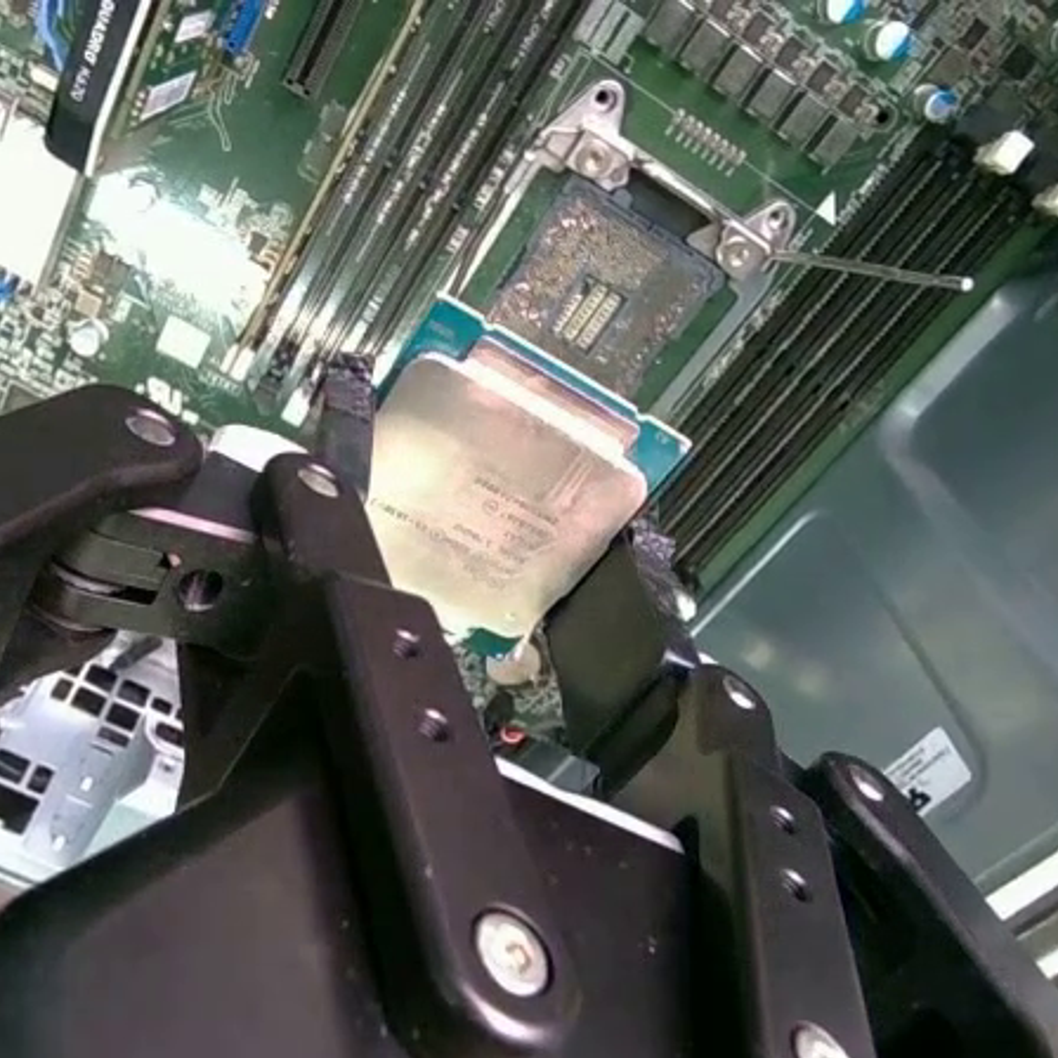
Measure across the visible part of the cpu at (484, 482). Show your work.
Actual size ≈ 4.3 cm
Endpoints: (373, 413), (600, 554)
Size in pixels = √((600 − 373)² + (554 − 413)²) = 267 px
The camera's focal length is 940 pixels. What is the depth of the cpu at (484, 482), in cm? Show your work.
Depth = focal length × actual size / size in pixels = 940 × 4.3 / 267 = 15.1 cm
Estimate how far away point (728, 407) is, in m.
0.27
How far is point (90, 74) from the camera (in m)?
0.17
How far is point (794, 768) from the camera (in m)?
0.12
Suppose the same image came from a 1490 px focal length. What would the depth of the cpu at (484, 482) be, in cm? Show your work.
Depth = focal length × actual size / size in pixels = 1490 × 4.3 / 267 = 24.0 cm
